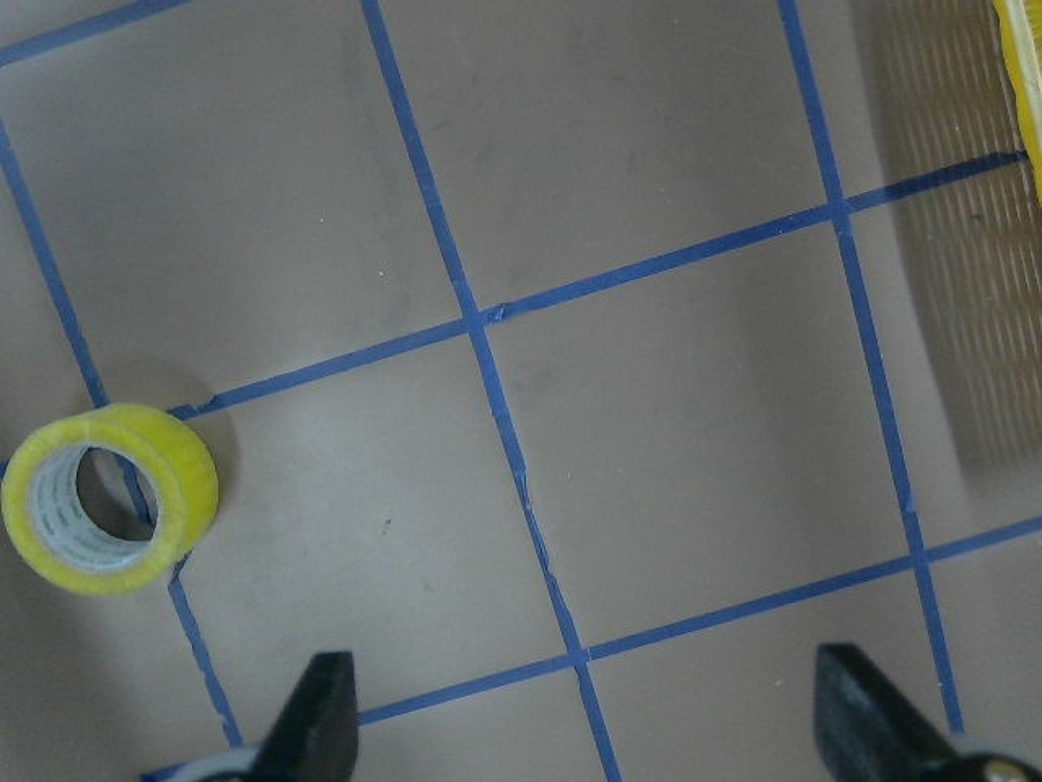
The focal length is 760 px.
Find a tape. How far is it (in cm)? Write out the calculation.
Position in the image: (52, 530)
Edges: (82, 414), (139, 586)
Size in the image = √((139 - 82)² + (586 - 414)²) = 181 px
Actual size ≈ 10.9 cm
Distance from the camera = focal length · actual size / size in the image = 760 · 10.9 / 181 = 45.8 cm
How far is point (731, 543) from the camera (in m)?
0.504
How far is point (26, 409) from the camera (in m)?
0.491
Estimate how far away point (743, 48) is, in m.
0.454
